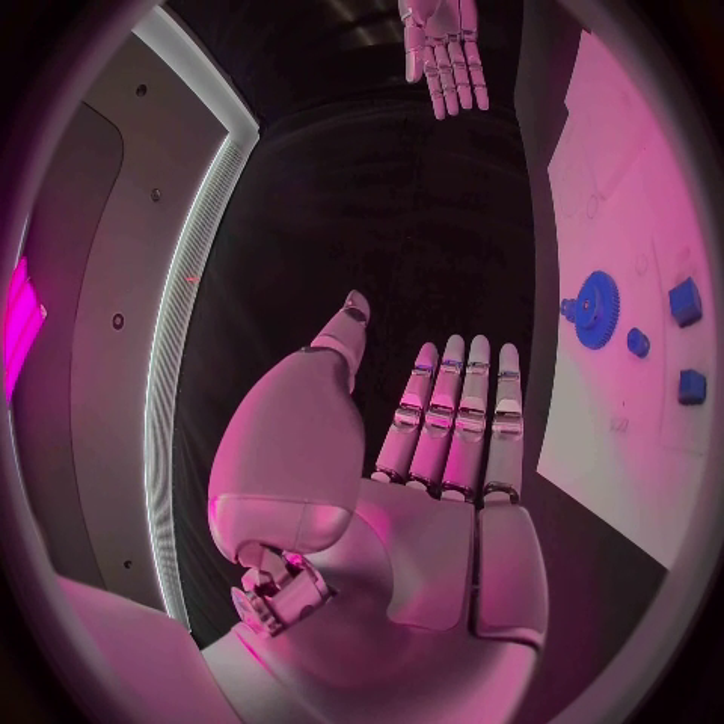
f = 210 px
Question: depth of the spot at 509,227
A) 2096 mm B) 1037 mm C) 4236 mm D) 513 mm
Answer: D

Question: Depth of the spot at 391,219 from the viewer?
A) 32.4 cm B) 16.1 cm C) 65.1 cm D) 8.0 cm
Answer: C

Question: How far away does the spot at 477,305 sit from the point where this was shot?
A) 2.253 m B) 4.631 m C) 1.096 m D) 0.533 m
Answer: D

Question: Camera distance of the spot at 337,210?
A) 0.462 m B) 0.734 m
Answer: B

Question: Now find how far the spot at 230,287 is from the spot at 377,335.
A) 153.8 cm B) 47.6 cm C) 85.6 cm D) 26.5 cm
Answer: C

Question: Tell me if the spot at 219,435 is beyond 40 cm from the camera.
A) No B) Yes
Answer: B

